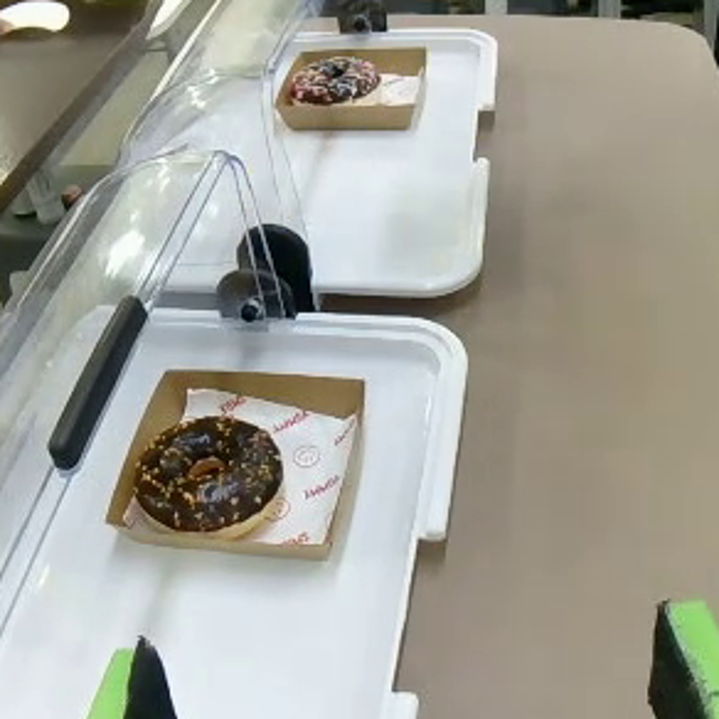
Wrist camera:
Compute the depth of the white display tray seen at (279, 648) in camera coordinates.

48.0 cm

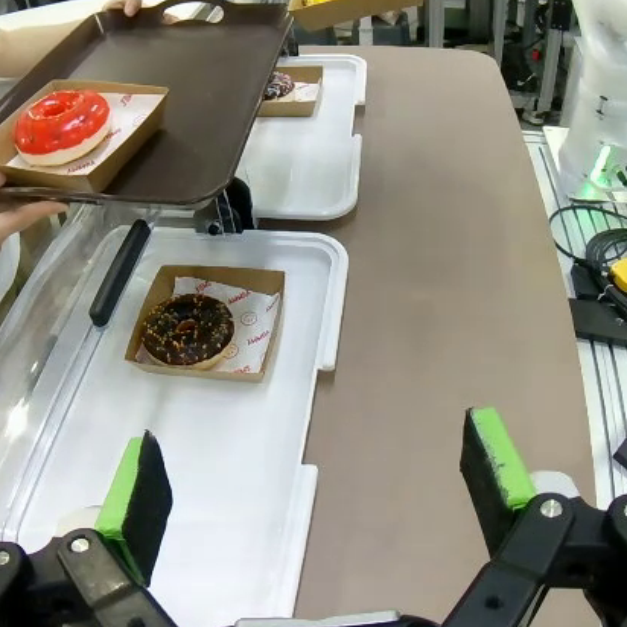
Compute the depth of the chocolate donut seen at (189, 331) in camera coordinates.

54.6 cm

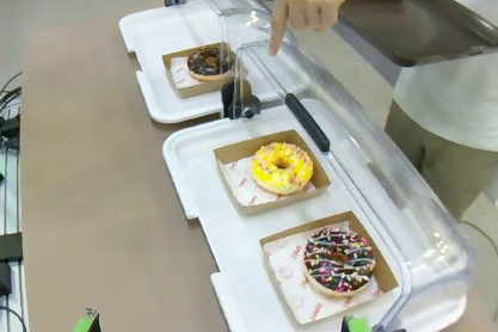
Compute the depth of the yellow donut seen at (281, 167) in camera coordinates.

65.4 cm

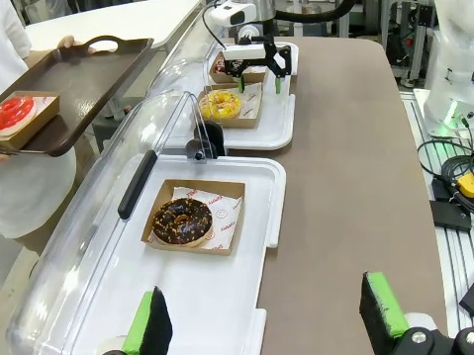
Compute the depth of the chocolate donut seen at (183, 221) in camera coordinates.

54.7 cm

